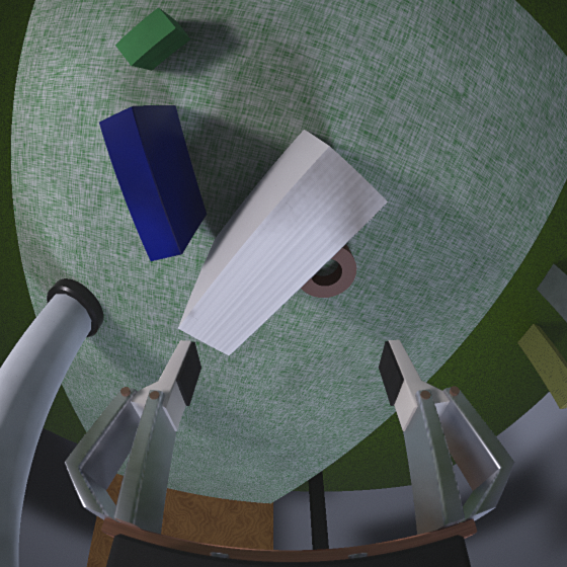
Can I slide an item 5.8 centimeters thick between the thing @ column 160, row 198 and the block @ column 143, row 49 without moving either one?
No
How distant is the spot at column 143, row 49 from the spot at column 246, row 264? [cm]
18.1
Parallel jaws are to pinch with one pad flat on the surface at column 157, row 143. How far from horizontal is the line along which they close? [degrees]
0
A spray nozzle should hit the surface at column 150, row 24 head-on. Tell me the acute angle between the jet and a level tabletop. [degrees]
90
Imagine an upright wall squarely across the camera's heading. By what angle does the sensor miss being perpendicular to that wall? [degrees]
34
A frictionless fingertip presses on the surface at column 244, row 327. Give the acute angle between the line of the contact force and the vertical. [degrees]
0
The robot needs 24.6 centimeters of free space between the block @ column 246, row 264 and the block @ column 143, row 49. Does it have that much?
No
